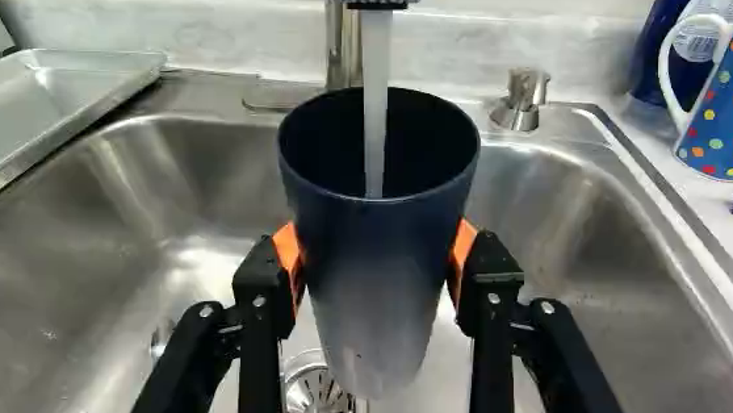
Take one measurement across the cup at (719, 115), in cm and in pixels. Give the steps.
True size ≈ 14.7 cm
Opposite edges: (719, 16), (719, 179)
Apparent size = 179 - 16 = 163 px
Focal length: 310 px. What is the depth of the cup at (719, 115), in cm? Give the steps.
Distance = focal length * true size / apparent size = 310 * 14.7 / 163 = 28.0 cm
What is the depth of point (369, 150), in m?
0.14
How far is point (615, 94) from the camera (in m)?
0.41
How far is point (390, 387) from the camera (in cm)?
16.7
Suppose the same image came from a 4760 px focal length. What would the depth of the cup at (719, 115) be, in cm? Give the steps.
Distance = focal length * true size / apparent size = 4760 * 14.7 / 163 = 429.3 cm
